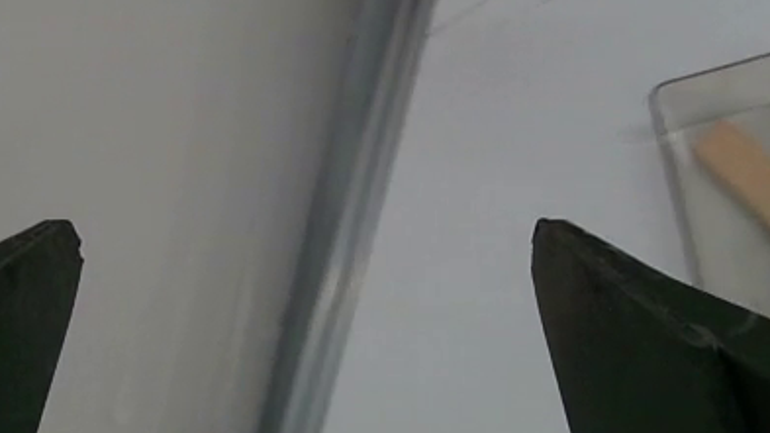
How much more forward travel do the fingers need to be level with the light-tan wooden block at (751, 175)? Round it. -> About 18 cm.
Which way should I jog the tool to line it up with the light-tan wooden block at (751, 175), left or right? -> Right.
